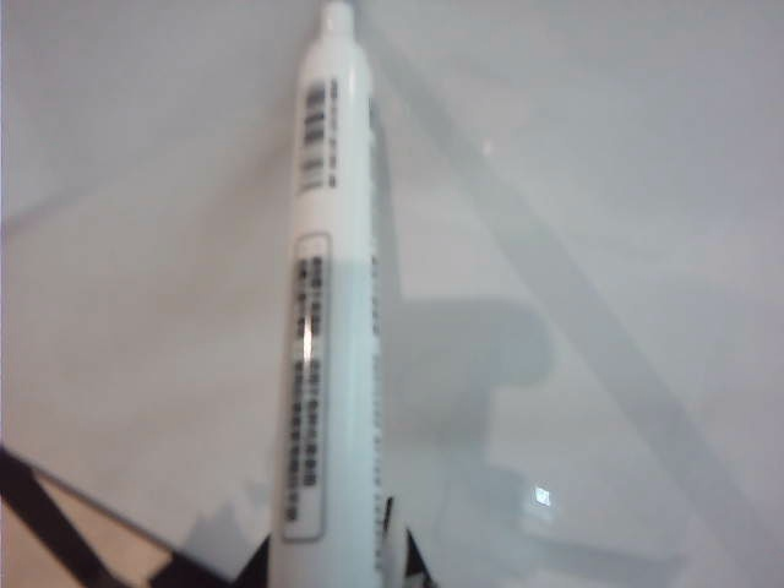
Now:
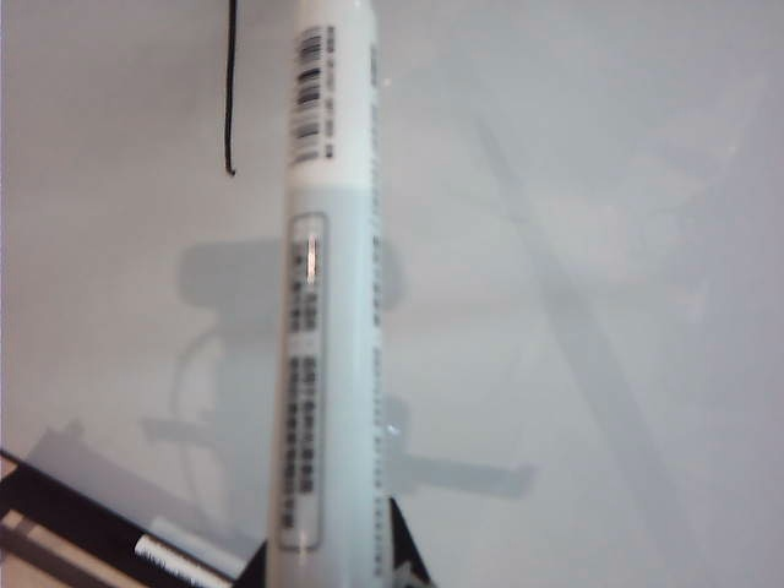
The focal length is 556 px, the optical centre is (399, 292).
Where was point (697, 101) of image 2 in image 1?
out of view
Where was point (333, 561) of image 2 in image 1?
moved
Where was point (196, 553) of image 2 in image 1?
out of view
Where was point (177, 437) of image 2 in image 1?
hidden
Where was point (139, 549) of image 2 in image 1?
out of view
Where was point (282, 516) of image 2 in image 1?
on the gripper
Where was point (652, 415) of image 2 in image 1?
out of view
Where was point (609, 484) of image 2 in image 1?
out of view
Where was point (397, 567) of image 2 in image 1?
on the gripper
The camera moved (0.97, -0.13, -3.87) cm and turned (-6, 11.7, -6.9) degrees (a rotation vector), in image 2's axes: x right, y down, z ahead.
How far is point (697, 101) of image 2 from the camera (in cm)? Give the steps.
Same point in image 1: out of view, so can't triangulate
Depth by eye ~ 41.0 cm
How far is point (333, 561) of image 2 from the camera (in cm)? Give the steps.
Same point in image 1: it moved, so can't triangulate
Depth by eye ~ 7.5 cm
